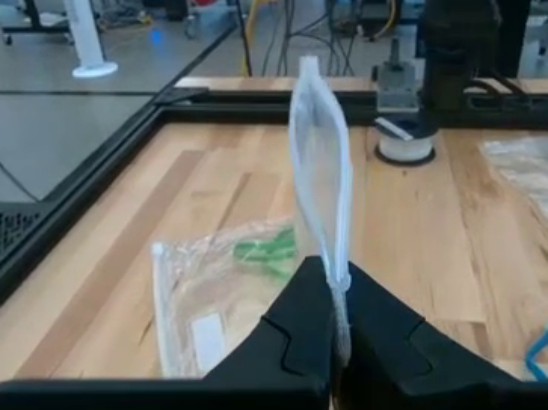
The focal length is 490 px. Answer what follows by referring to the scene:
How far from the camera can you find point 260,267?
39.5 centimetres

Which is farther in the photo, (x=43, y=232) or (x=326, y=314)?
(x=43, y=232)

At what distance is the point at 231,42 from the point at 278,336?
3776 mm

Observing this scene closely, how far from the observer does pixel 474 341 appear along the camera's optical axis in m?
0.32

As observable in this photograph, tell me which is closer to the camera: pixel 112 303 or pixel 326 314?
pixel 326 314

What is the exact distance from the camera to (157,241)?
0.44 metres

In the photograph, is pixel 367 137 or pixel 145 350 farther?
pixel 367 137

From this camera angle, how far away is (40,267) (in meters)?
0.42

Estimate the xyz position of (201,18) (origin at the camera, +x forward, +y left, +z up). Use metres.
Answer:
(3.907, 0.578, 1.494)

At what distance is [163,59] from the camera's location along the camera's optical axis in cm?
341.6

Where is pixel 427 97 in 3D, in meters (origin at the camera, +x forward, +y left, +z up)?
(0.589, -0.188, 0.131)

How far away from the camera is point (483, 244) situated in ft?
1.32

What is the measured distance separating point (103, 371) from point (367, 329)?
297mm

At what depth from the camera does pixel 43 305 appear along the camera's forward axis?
380mm

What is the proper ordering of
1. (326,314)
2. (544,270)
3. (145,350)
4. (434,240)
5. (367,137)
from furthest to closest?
(367,137) → (434,240) → (544,270) → (145,350) → (326,314)

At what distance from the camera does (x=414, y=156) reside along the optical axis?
51.8cm

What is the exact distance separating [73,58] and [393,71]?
135.01 inches

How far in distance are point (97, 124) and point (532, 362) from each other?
2.52m

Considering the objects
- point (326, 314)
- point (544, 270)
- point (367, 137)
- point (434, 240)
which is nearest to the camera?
point (326, 314)

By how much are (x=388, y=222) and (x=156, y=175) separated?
25.9 cm

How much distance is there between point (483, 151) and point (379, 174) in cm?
12.8

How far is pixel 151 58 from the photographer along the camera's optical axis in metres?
3.47

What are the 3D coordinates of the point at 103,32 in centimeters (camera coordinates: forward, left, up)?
(407.6, 142.0, 144.1)
